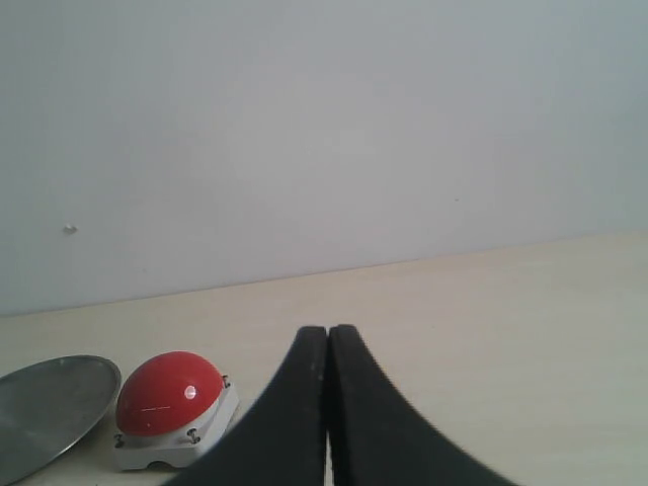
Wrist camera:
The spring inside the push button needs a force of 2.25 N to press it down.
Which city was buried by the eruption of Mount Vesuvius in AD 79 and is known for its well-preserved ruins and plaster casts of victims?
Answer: The city was Pompeii.
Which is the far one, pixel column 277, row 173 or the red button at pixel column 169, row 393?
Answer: Probably pixel column 277, row 173.
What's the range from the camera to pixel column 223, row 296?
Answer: That's 69.5 centimeters.
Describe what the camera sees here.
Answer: A pale, light wood-toned tabletop stretches out in front of a plain light grey wall. On the left there is a domed push button on a base, next to a round metallic-looking dish that is cut off by the edge of the photo. Dark gripper fingers point up from the bottom of the view.
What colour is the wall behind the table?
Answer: Light grey
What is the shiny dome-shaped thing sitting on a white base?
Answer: It is a large push button.
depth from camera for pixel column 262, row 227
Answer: It's about 68.5 centimeters away.
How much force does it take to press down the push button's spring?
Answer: It takes 2.25 N.
